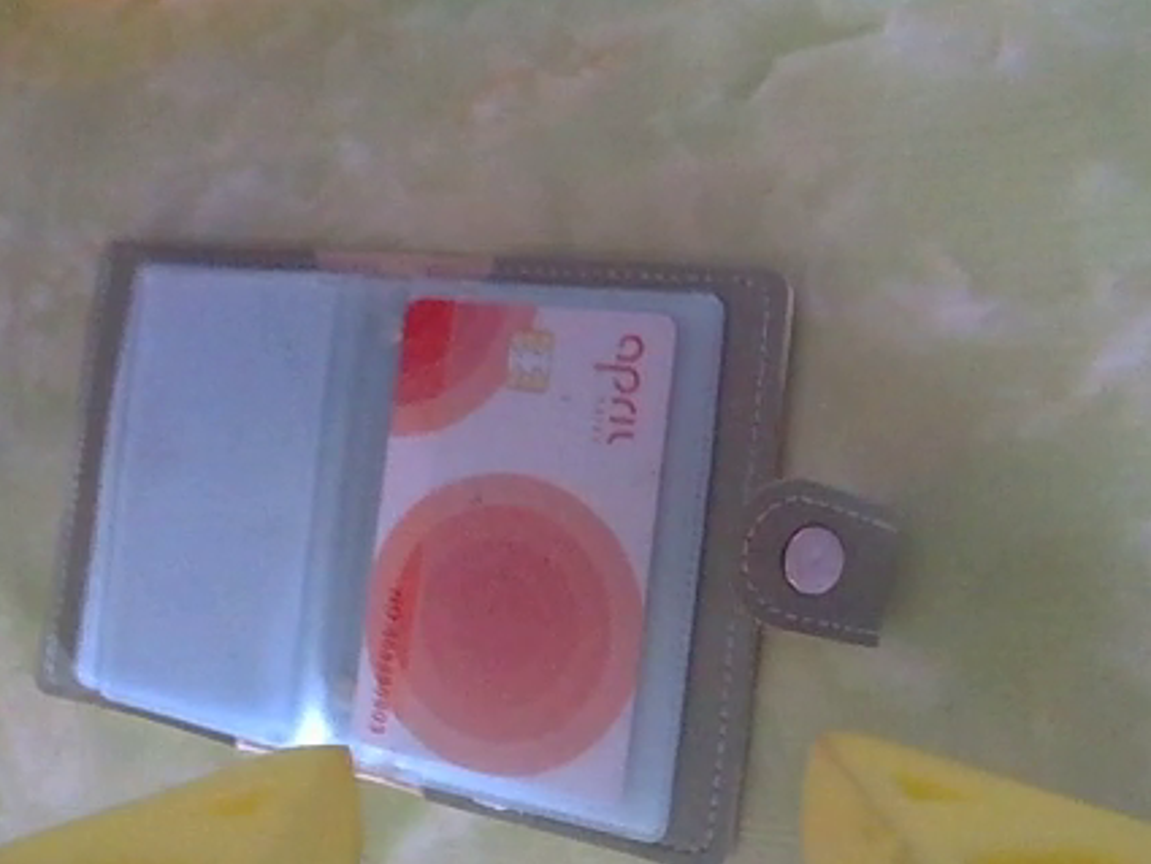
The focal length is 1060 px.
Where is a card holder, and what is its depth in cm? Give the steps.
Location: (218, 513)
Edges: (438, 799), (523, 258)
Span in the image = √((523 − 438)² + (799 − 258)²) = 548 px
Real span ≈ 10.2 cm
Distance from the camera = focal length × real span / span in the image = 1060 × 10.2 / 548 = 19.7 cm
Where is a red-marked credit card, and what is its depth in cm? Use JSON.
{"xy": [515, 594], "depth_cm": 19.0}
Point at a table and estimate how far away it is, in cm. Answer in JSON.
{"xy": [1098, 134], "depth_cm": 17.1}
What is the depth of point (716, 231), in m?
0.194
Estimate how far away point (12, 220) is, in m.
0.266
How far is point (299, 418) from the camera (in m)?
0.213
